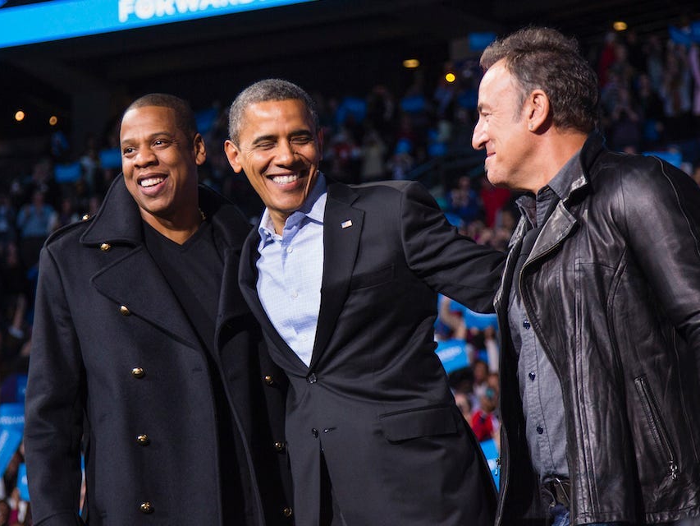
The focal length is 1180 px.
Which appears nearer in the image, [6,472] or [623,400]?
[623,400]

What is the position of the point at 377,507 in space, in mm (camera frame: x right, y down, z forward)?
(57, 502, 2421)

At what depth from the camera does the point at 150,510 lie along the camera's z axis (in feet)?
8.64

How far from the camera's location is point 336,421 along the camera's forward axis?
2469mm

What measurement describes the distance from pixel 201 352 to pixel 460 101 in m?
11.3

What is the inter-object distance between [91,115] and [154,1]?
3.53 m

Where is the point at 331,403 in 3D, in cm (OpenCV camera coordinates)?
(-4, 30, 249)

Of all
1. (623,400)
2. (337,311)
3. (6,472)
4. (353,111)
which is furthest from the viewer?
(353,111)

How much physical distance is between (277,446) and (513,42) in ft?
3.45

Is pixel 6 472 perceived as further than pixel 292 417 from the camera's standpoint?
Yes

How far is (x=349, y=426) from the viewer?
96.5 inches

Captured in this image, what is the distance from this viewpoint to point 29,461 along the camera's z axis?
8.72 feet

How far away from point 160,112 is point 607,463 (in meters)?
1.42

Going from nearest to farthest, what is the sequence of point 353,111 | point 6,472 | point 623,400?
point 623,400, point 6,472, point 353,111

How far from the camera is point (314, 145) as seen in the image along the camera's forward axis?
2671 mm

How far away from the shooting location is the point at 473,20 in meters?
15.2

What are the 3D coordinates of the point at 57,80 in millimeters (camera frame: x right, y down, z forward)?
(-4468, -2780, 17974)

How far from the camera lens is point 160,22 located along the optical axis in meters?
15.2

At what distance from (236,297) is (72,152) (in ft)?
52.4

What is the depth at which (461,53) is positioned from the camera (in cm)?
1566

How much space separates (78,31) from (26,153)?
4648 millimetres

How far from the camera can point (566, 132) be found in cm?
219

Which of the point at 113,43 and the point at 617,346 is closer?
the point at 617,346
